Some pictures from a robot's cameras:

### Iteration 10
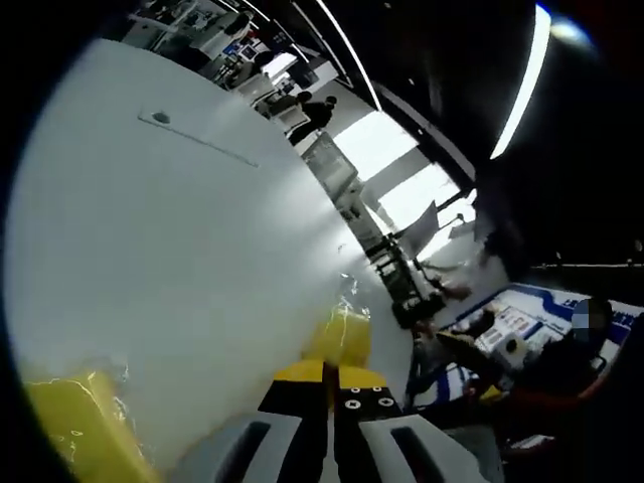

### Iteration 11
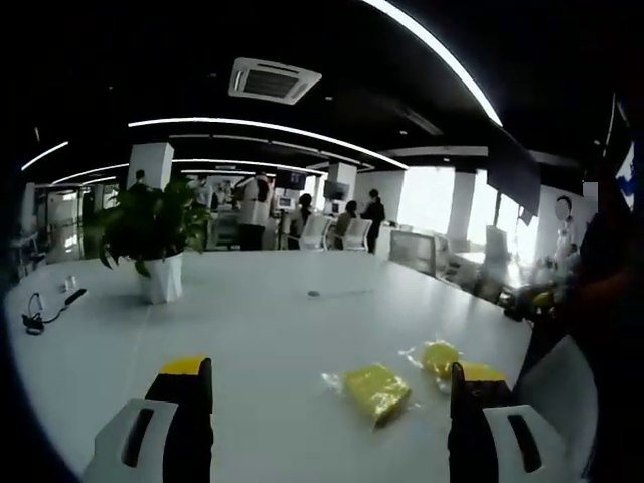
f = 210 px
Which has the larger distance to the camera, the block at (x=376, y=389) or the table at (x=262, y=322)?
the table

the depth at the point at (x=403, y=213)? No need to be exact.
5490 millimeters

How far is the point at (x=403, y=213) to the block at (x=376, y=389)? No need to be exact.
5736 millimeters

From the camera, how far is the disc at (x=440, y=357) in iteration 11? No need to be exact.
343 millimeters

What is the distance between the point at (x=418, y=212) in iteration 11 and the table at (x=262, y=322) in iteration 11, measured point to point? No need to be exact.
5387 millimeters

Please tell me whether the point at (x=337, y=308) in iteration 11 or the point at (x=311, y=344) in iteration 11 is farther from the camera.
the point at (x=337, y=308) in iteration 11

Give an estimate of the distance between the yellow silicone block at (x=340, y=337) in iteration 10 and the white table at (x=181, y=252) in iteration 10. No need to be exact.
157 millimeters

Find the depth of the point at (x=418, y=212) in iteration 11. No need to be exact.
5098 millimeters

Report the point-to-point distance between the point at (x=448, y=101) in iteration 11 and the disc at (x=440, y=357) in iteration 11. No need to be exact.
3430 millimeters

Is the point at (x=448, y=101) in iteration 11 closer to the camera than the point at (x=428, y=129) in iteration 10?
yes

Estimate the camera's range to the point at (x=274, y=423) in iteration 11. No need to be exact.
219 millimeters

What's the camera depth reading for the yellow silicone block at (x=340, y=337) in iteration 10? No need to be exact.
118 millimeters

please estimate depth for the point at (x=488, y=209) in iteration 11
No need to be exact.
3535 millimeters

